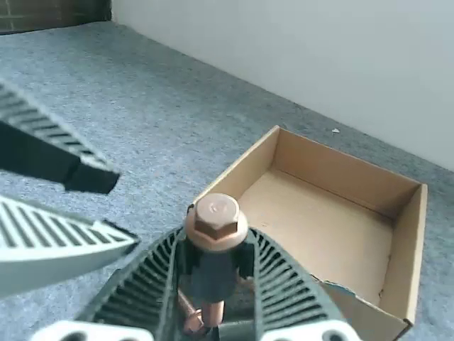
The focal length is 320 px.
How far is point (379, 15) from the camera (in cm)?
38.0
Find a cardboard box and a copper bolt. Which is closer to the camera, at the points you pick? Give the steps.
Cardboard box: at (347, 216), depth ≈ 31.1 cm
Copper bolt: at (194, 327), depth ≈ 19.6 cm
Depths: 19.6 < 31.1
Closer: copper bolt
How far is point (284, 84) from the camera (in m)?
0.499
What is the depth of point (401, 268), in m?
0.230
